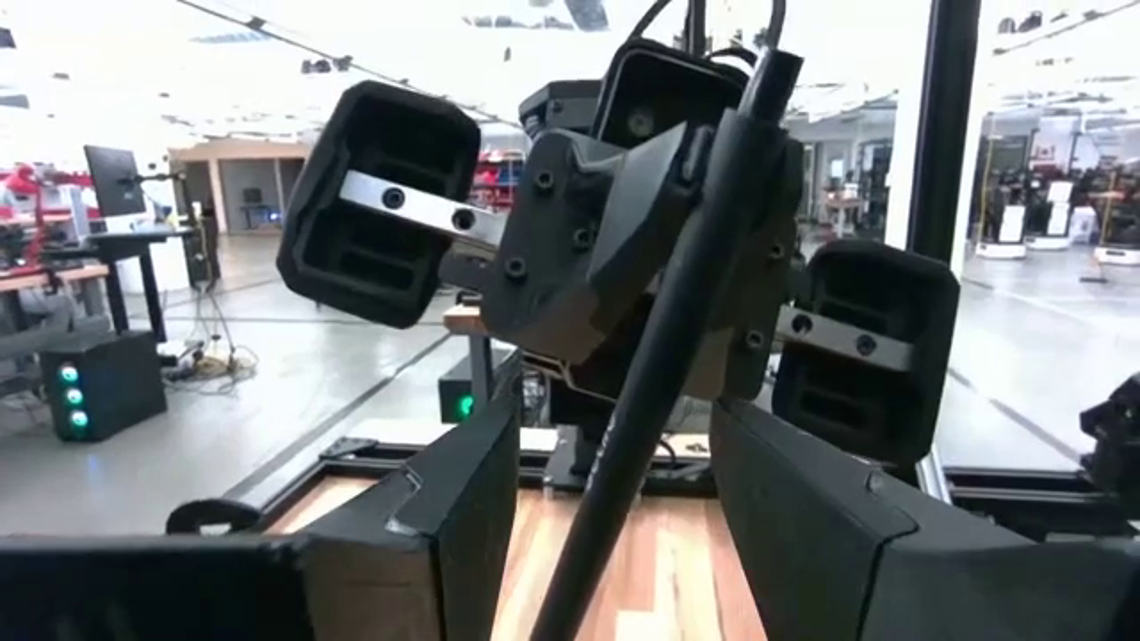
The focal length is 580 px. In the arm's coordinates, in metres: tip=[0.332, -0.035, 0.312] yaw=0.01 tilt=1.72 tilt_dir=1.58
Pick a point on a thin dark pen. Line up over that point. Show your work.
Thin dark pen: pixel (668, 305)
Where the gripper would land: (627, 425)
Error right in the image ≈ 0.007 m
Error up in the image ≈ -0.006 m (as if seen from straight overhead; perspective puts the point's pixel above the landing spot)
Image right, in the arm's axes = (cos(yaw), sin(yaw)) = (cos(0.01), sin(0.01)) = (1.000, 0.010)
Image up, in the arm's axes = (-sin(yaw), cos(yaw)) = (-0.010, 1.000)
Move = error right × image right + error up × image up = 0.007 × (1.000, 0.010) + (-0.006) × (-0.010, 1.000) = (0.007, -0.006) m
Goal = tip + move = (0.332, -0.035) + (0.007, -0.006) = (0.339, -0.041) m
Length of the move = √(0.007² + (-0.006)²) = 0.009 m
Lined up to begin with (within 0.02 m)? 0.009 < 0.02, so yes
